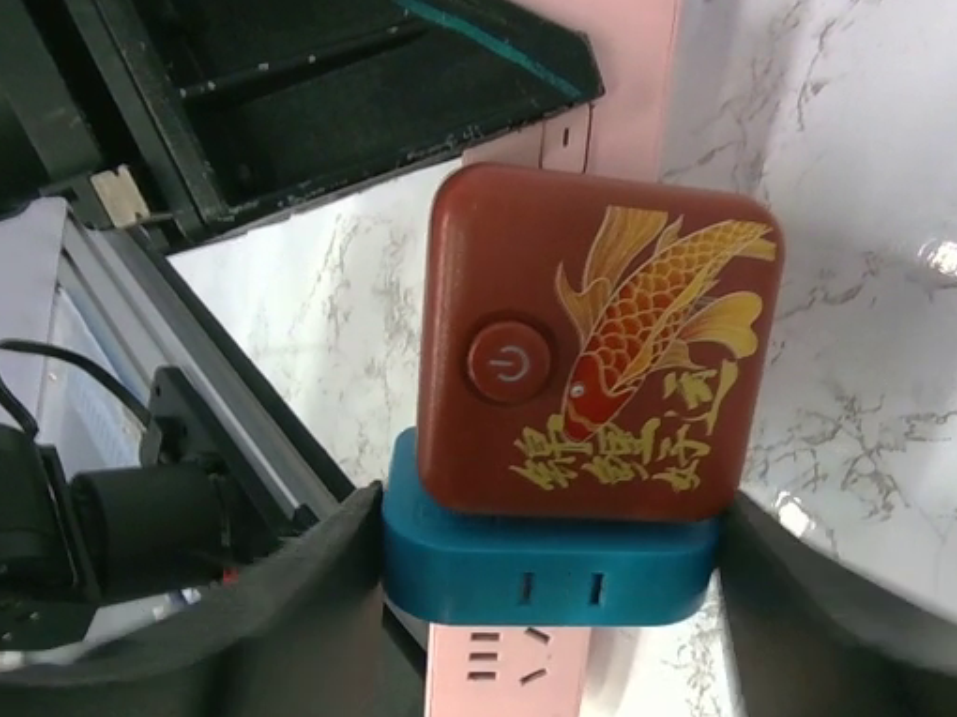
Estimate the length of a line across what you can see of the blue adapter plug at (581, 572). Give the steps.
Real size: about 5.7 cm
Opposite edges: (383, 514), (698, 607)
Apparent size = sqrt((698 - 383)^2 + (607 - 514)^2) = 328 px
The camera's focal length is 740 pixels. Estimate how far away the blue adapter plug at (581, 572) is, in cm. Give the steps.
Depth = focal length * real size / apparent size = 740 * 5.7 / 328 = 12.9 cm
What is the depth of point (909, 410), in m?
0.16
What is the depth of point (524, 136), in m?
0.15
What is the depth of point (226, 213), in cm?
13.3
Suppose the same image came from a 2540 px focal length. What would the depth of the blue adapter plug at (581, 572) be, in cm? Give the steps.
Depth = focal length * real size / apparent size = 2540 * 5.7 / 328 = 44.1 cm
